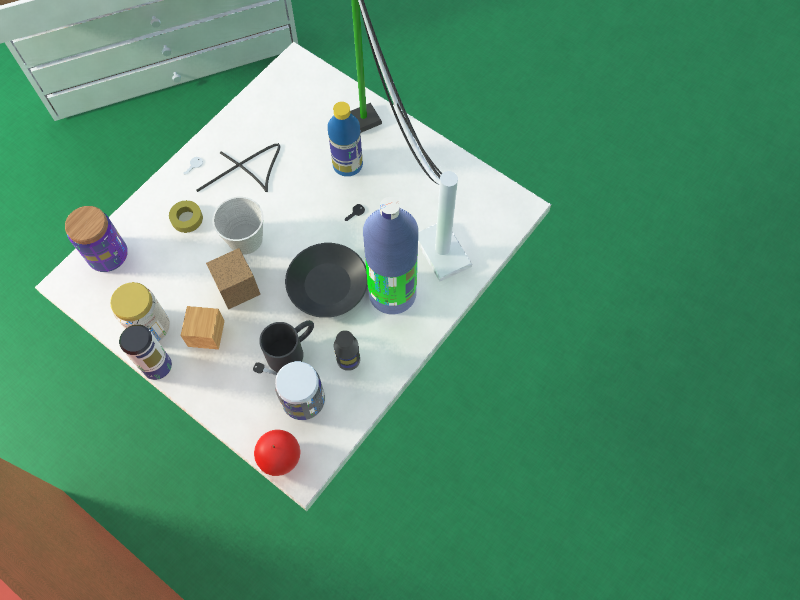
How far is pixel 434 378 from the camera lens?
221.8 centimetres

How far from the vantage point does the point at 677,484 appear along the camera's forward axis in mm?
2100

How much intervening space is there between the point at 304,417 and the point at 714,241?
4.926 feet

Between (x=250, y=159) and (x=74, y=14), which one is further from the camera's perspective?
(x=74, y=14)

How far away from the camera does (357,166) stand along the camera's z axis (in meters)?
1.599

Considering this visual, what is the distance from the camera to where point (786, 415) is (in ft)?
7.127

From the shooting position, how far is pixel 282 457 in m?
1.324

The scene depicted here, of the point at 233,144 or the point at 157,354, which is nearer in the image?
the point at 157,354

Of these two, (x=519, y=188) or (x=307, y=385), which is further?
(x=519, y=188)

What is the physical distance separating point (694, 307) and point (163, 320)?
1501 millimetres

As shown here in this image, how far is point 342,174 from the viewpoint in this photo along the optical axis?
1.612 meters

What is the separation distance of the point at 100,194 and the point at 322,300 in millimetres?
1254

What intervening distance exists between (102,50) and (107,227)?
1157mm

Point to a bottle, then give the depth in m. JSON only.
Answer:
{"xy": [391, 257], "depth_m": 1.289}

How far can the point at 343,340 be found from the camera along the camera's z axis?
1.369 metres

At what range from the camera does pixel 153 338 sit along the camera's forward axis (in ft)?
4.426

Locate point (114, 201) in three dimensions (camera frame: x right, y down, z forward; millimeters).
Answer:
(-846, -292, 2448)

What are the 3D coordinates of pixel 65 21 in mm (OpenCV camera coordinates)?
(-841, -700, 2075)
